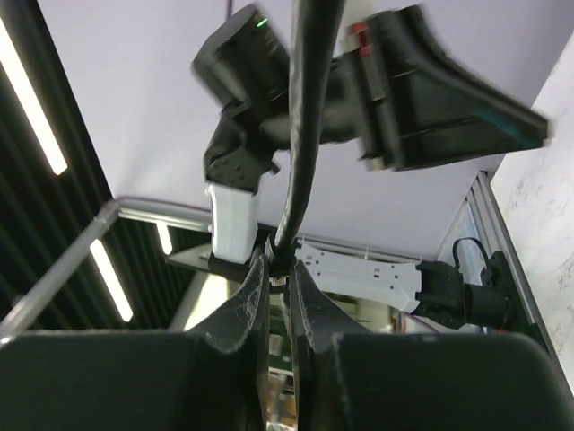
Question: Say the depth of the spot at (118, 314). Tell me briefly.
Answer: About 382.7 centimetres from the camera.

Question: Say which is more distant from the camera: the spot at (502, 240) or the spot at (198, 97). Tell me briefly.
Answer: Looks like the spot at (198, 97).

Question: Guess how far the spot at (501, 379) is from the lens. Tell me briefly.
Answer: Looks like 3.2 centimetres.

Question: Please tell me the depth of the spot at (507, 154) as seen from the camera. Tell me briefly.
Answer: Roughly 63.5 centimetres.

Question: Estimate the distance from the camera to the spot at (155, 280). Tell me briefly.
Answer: 419.3 centimetres from the camera.

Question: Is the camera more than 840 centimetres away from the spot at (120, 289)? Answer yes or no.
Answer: No.

